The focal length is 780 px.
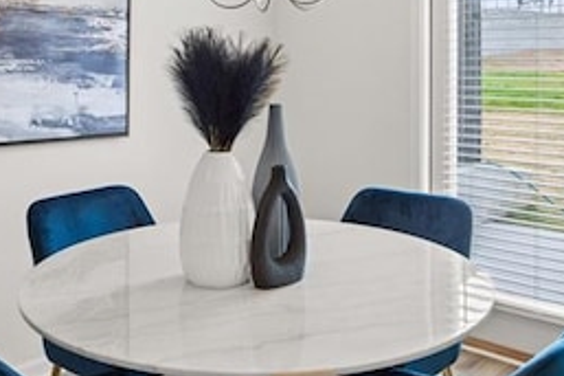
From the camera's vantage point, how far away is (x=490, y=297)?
175 cm

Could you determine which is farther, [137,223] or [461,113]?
[461,113]

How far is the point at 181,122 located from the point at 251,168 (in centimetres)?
57

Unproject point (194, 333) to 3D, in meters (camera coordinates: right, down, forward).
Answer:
(-0.17, 0.28, 1.51)

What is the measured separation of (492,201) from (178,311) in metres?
2.24

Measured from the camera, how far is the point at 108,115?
10.8ft

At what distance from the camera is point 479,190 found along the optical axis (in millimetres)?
3588

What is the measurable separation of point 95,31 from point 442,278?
76.2 inches

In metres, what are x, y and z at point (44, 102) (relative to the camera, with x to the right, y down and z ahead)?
(-0.92, -0.33, 3.03)

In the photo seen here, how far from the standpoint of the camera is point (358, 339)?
57.9 inches

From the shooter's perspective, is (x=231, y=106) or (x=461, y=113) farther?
(x=461, y=113)

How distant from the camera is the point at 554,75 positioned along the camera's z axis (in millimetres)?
3289

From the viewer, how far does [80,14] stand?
3.13 m

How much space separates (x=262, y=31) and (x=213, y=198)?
253cm

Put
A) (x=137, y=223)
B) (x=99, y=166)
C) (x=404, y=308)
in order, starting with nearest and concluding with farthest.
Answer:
(x=404, y=308), (x=137, y=223), (x=99, y=166)

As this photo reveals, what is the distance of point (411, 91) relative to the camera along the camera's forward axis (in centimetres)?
368

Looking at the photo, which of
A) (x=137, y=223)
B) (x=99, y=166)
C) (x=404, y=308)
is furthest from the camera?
(x=99, y=166)

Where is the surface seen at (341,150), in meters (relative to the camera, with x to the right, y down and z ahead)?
(0.30, -0.18, 3.97)

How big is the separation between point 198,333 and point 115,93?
2.00 metres

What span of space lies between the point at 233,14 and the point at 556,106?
5.26 ft

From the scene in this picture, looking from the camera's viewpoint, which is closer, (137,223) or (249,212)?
(249,212)

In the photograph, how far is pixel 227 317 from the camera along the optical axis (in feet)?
5.24

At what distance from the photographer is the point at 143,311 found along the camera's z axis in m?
1.64
